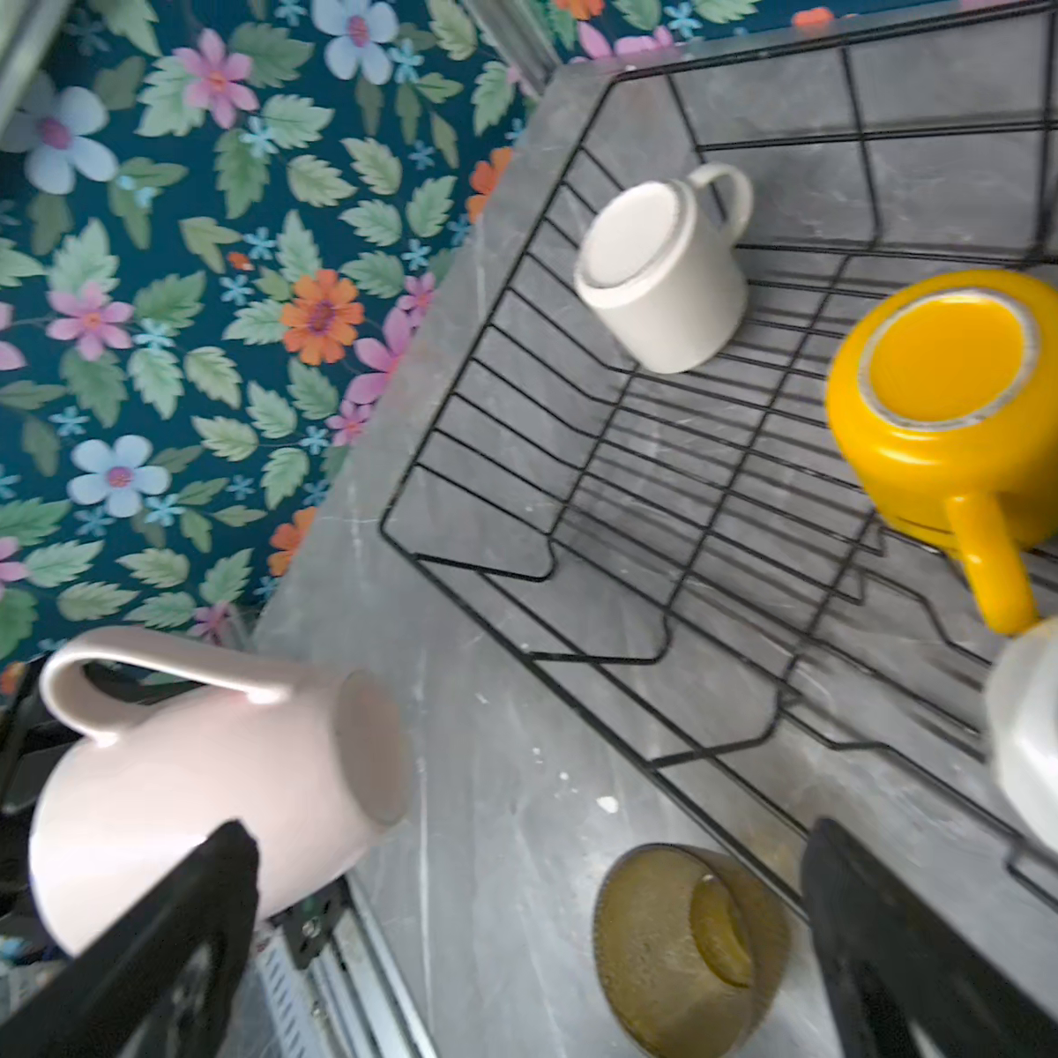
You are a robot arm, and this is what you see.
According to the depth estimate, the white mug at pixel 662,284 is 33.5 centimeters from the camera.
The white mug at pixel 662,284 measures 10.0 centimeters across.
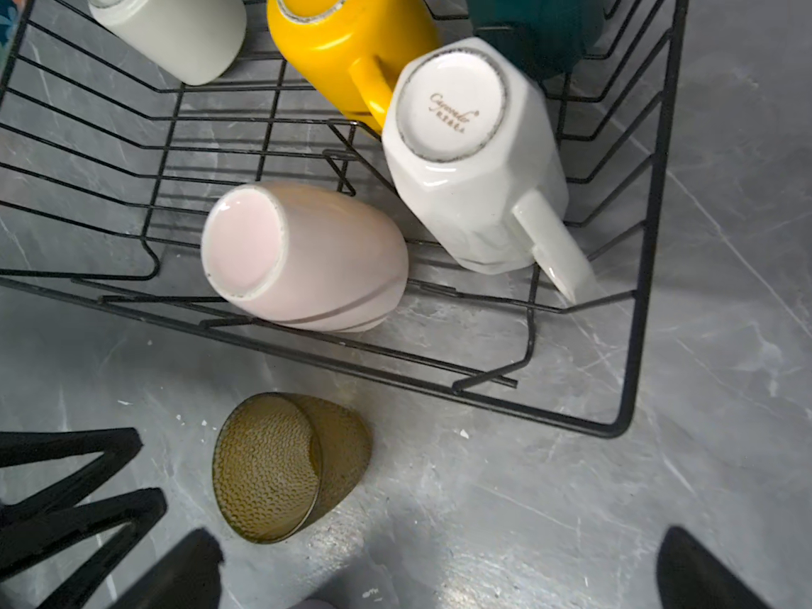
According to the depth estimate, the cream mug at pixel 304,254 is 22.8 centimeters from the camera.
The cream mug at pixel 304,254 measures 6.9 centimeters across.
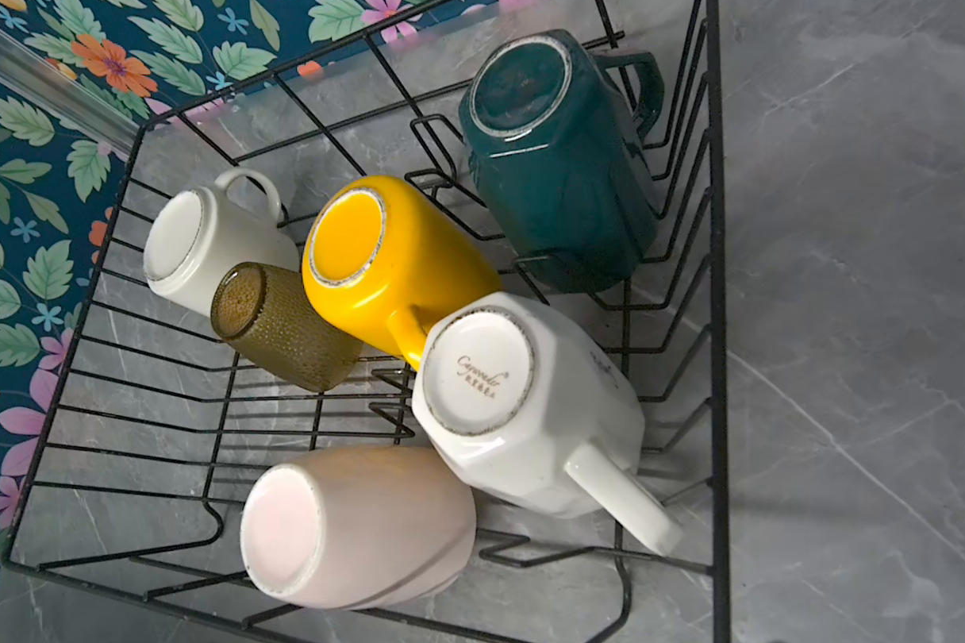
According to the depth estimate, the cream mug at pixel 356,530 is 23.6 centimeters from the camera.
